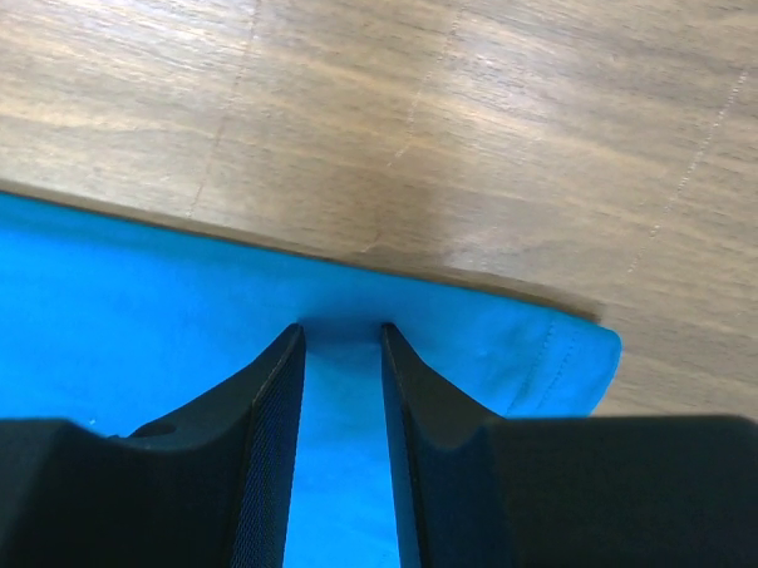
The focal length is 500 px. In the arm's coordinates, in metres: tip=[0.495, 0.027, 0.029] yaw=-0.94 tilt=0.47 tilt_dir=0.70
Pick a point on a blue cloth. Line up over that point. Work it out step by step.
Blue cloth: pixel (96, 320)
Going straight down, the gripper lands at: (342, 326)
Offset right in the image ≈ -0.080 m
Offset up in the image ≈ 0.001 m
Image right, in the arm's axes = (cos(yaw), sin(yaw)) = (cos(-0.94), sin(-0.94)) = (0.590, -0.808)
Image up, in the arm's axes = (-sin(yaw), cos(yaw)) = (0.808, 0.590)
Move = offset right × image right + offset up × image up = -0.080 × (0.590, -0.808) + 0.001 × (0.808, 0.590) = (-0.046, 0.065) m
New position = tip + move = (0.495, 0.027) + (-0.046, 0.065) = (0.449, 0.092) m
Length of the move = √((-0.046)² + 0.065²) = 0.080 m
Lined up already (within 0.02 m)? 0.080 ≥ 0.02, so no
